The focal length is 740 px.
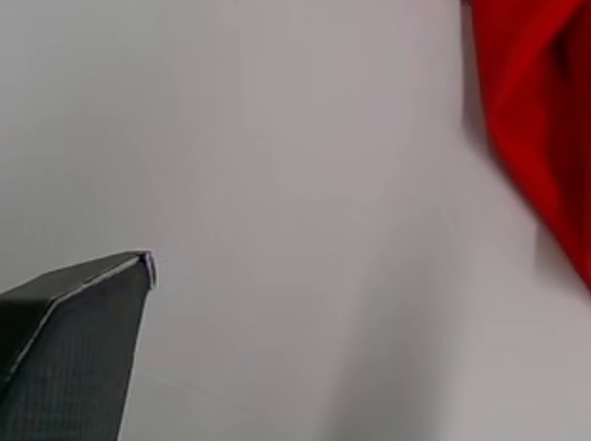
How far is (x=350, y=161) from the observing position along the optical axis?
0.16 meters

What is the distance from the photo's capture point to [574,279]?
0.16 metres

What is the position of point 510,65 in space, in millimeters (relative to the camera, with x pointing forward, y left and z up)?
(182, -54, 39)

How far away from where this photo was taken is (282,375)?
13.4 centimetres

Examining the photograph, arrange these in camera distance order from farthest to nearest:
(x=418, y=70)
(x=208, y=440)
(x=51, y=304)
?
(x=418, y=70)
(x=208, y=440)
(x=51, y=304)

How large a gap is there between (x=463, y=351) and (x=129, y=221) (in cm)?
7.0

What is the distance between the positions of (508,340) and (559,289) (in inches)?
0.79

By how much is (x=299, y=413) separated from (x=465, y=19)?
0.12 metres

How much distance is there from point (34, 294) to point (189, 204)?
0.229ft

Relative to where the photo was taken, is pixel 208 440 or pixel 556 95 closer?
pixel 208 440

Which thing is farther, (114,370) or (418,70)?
(418,70)

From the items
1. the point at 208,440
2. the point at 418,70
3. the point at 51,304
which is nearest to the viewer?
the point at 51,304

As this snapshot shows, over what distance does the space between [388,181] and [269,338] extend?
4.7cm

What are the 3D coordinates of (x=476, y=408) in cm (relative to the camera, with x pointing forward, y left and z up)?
(14.3, -3.6, -3.7)

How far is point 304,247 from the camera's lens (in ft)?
0.49

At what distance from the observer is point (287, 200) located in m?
0.15

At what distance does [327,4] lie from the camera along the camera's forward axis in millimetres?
183

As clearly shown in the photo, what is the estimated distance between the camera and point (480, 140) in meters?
0.17

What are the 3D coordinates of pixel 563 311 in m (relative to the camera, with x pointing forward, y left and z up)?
(0.159, -0.059, -0.020)

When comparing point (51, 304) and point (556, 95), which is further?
point (556, 95)

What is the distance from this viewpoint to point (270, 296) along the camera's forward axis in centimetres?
14.1

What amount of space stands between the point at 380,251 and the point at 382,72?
4.8 cm

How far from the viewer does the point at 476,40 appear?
0.19m
